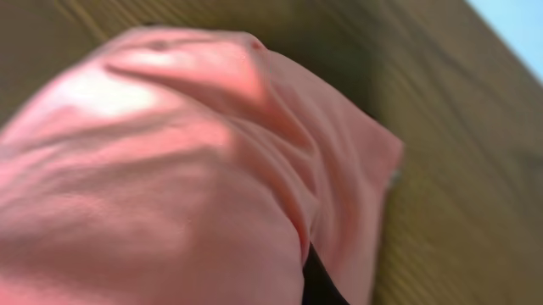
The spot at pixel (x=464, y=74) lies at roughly 335 mm from the camera.
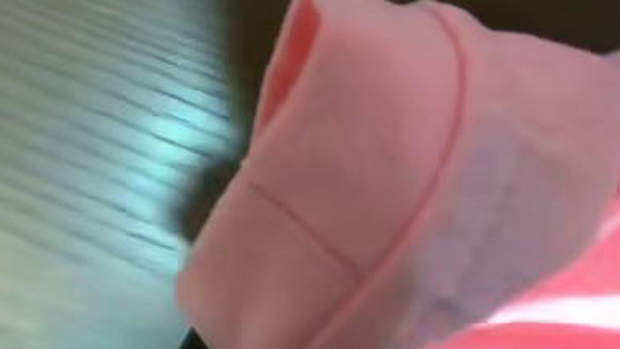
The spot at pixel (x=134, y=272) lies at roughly 155 mm from the camera.
